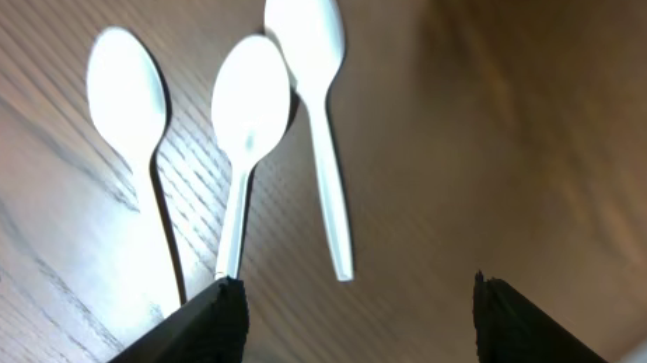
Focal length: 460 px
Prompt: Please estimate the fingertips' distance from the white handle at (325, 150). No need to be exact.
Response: 0.15 m

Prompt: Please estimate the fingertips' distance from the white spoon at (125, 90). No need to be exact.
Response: 0.18 m

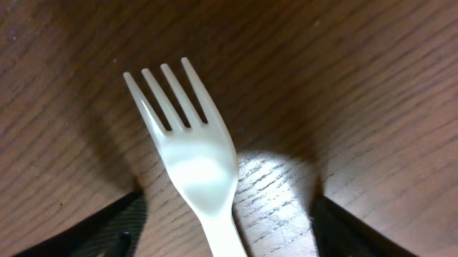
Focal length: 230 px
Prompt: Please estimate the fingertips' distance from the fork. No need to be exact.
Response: 0.03 m

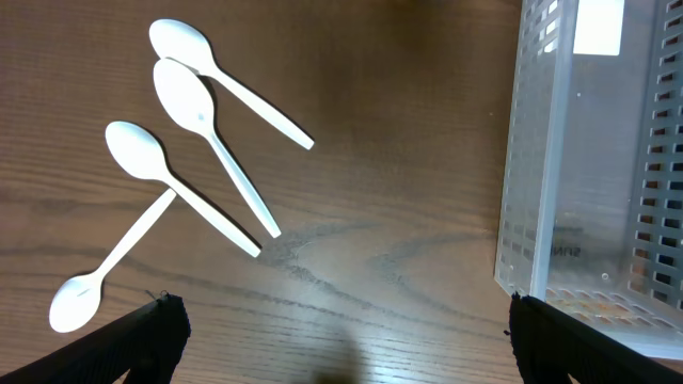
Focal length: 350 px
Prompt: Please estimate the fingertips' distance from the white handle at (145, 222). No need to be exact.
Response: 0.26 m

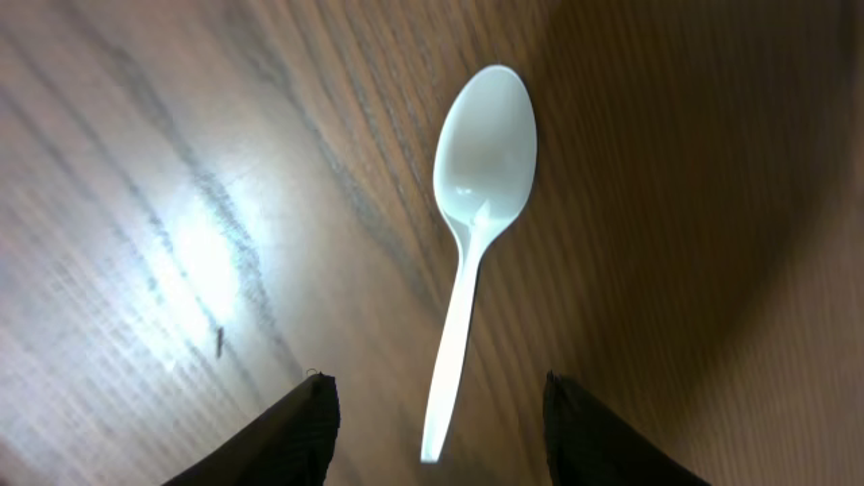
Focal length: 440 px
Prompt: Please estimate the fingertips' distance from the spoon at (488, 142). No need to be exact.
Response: 0.10 m

